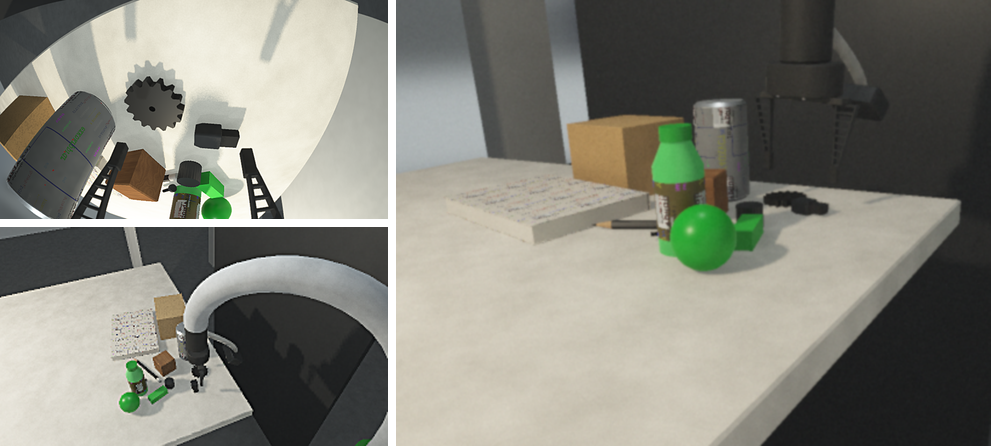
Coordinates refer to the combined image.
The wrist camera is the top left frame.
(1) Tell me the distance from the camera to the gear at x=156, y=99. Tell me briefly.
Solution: Around 11.7 cm.
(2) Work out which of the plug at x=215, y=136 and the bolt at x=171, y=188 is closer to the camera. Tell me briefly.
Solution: Pretty sure it's the plug.
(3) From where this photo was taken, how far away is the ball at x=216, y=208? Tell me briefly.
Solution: Maybe 21.6 cm.
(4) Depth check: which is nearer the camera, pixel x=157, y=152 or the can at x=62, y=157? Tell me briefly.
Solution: The closer one is the can at x=62, y=157.
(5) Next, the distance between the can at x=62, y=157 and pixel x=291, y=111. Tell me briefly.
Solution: That's roughly 19.2 cm.
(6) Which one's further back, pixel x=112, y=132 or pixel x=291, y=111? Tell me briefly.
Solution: Pixel x=112, y=132, by depth.
